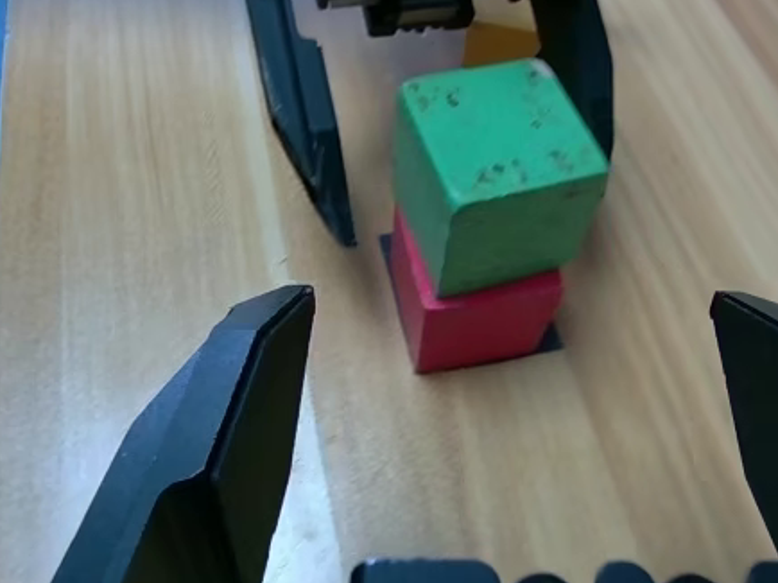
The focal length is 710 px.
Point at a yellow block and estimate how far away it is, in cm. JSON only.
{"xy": [502, 40], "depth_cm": 25.8}
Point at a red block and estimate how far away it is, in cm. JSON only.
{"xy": [474, 313], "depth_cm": 19.2}
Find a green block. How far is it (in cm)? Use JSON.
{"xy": [502, 174], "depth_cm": 16.1}
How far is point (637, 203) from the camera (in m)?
0.267
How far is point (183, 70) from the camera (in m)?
0.276
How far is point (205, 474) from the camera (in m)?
0.079
